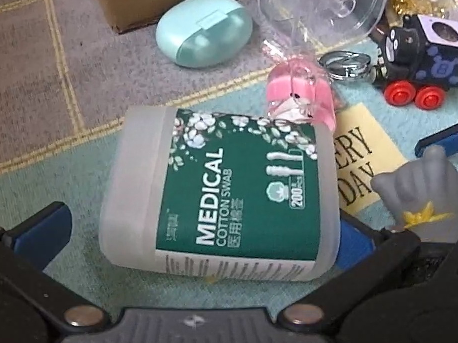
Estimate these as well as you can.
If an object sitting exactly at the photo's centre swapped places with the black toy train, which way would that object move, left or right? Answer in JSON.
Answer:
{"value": "right"}
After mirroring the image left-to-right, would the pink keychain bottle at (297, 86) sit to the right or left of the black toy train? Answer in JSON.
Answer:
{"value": "right"}
